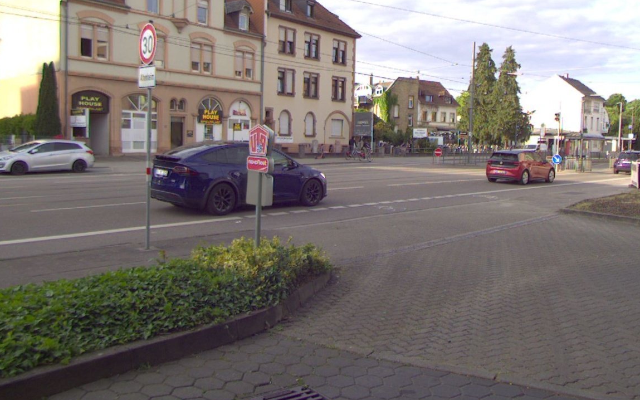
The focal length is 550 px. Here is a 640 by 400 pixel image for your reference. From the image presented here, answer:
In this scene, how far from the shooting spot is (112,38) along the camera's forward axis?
3463 cm

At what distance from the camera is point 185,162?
40.1ft

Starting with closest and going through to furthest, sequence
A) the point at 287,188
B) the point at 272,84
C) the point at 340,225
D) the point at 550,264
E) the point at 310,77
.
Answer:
the point at 550,264, the point at 340,225, the point at 287,188, the point at 272,84, the point at 310,77

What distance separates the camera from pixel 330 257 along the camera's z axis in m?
8.18

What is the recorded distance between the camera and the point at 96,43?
35.2 meters

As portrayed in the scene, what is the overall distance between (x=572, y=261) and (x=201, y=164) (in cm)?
794

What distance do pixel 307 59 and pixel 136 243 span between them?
4142cm

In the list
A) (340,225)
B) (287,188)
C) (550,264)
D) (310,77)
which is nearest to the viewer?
(550,264)

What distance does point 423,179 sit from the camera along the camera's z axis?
23.0m

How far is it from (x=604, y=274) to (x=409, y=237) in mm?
3744

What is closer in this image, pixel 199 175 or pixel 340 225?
pixel 340 225

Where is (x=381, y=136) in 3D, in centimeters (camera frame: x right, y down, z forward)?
(735, -727, 6475)

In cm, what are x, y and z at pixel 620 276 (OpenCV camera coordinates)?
(373, 91, 679)

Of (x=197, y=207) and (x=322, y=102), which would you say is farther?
(x=322, y=102)

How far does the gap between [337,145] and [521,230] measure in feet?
139

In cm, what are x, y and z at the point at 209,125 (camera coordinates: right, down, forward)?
(-830, -545, 4120)

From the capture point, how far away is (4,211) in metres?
11.6

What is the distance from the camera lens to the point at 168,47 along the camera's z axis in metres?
37.7

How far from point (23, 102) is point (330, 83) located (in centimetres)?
2557

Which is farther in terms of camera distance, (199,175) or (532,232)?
(199,175)

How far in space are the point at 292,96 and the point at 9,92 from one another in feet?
69.8

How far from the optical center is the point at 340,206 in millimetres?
14322

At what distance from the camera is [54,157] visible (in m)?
25.3
